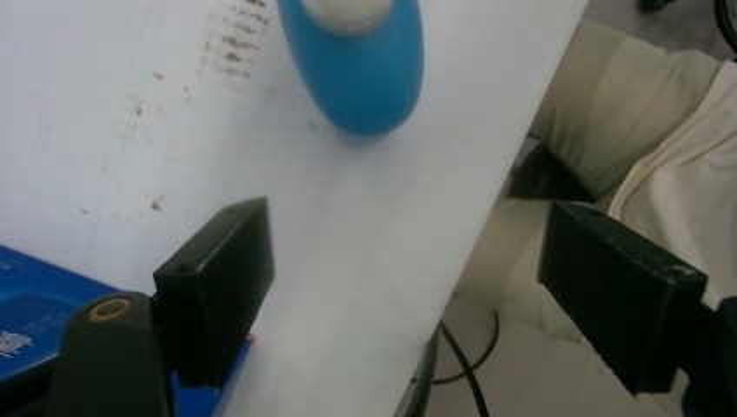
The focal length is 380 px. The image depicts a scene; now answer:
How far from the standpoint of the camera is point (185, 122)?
297 mm

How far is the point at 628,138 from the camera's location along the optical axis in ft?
1.392

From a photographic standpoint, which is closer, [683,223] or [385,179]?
[385,179]

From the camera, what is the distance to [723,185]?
14.36 inches

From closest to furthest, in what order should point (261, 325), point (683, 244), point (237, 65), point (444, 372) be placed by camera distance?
point (237, 65) → point (261, 325) → point (683, 244) → point (444, 372)

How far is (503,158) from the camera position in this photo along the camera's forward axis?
1.018 feet

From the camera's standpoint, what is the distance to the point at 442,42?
295 mm

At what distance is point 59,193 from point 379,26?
1.026 ft

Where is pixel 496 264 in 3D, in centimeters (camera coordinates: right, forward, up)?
(15.0, 44.5, -6.6)

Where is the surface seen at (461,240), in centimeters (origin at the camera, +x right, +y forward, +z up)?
(7.8, 31.9, -2.7)

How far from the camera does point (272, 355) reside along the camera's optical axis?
1.079ft

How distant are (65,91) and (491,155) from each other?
340 mm

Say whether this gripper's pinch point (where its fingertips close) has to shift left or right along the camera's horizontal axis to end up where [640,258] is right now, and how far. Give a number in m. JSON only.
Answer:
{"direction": "right", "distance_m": 0.043}

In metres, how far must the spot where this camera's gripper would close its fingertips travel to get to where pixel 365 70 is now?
0.063

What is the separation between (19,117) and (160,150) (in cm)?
11.0

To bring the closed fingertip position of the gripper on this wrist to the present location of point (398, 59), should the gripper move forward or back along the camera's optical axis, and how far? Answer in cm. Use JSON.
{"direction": "forward", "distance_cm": 2.4}

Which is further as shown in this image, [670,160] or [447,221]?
[670,160]

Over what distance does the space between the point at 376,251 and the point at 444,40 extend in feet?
0.580

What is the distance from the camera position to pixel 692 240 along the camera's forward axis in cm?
36.3

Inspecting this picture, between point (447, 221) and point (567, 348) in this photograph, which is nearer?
point (447, 221)

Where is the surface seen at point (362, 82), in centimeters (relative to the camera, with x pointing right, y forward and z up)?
(-0.2, 13.9, 4.7)

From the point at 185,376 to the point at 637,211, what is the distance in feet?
1.566

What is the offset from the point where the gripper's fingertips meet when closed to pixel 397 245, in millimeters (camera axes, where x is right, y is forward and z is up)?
(14, 205, -24)

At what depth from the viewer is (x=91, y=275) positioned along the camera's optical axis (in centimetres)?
31.2

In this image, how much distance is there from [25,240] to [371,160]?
0.291m

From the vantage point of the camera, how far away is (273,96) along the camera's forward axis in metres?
0.297

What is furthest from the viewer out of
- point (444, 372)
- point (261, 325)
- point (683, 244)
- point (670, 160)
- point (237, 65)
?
point (444, 372)
